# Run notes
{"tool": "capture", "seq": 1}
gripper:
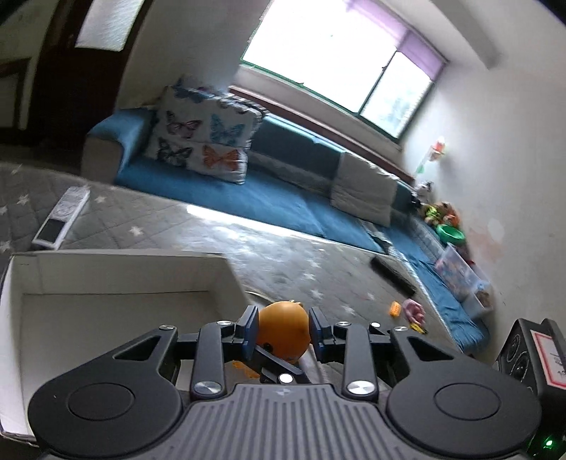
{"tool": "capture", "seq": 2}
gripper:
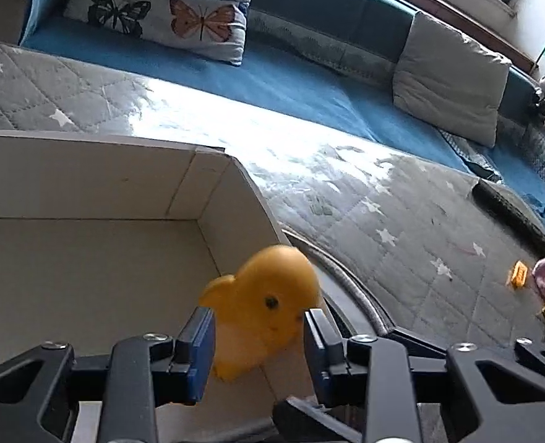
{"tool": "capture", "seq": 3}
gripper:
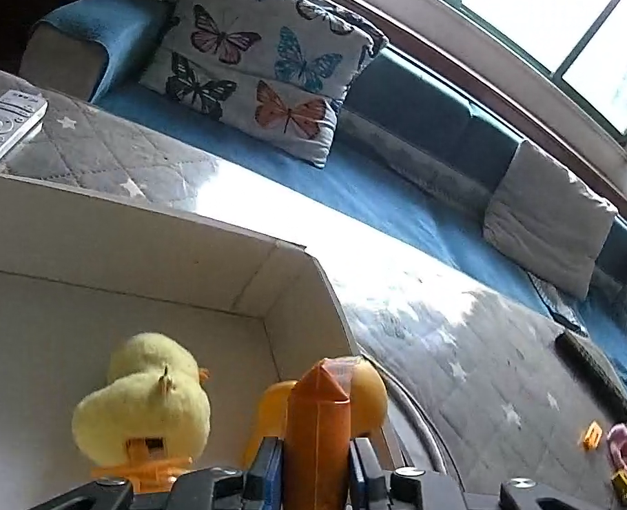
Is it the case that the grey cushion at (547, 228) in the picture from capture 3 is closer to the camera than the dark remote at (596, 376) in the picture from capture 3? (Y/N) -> N
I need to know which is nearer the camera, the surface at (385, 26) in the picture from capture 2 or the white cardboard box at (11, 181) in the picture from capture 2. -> The white cardboard box at (11, 181) in the picture from capture 2 is closer to the camera.
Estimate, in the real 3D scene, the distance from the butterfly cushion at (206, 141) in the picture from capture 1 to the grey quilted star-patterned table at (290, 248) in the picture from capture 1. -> I get 1.12 m.
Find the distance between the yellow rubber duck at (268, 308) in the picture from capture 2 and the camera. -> Roughly 0.23 m from the viewpoint.
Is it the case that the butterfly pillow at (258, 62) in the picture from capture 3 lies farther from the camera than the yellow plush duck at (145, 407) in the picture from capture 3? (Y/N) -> Y
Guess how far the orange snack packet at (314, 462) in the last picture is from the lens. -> About 0.12 m from the camera.
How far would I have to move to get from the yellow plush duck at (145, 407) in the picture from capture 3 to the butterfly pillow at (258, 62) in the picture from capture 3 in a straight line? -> It comes to 1.42 m.
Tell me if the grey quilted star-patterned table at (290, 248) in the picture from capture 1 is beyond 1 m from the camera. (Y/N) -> N
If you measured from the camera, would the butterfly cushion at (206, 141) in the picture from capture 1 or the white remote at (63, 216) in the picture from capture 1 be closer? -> The white remote is the nearer one.
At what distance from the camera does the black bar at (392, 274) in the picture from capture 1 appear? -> 0.67 m, roughly.
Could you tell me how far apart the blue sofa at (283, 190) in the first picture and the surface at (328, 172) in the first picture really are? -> Best guess: 0.49 m.
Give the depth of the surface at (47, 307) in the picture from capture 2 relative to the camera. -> Depth: 0.25 m.
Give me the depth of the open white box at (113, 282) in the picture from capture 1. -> The camera is 0.27 m from the open white box at (113, 282) in the picture from capture 1.
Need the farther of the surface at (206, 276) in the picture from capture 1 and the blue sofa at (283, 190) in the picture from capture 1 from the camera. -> The blue sofa at (283, 190) in the picture from capture 1 is deeper.
